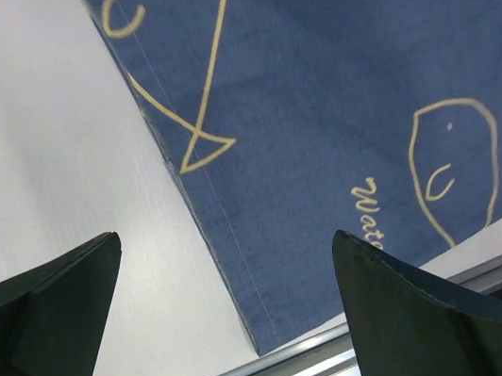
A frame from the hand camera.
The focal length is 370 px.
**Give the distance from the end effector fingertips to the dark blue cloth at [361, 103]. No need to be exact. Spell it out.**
two hundred twenty-six millimetres

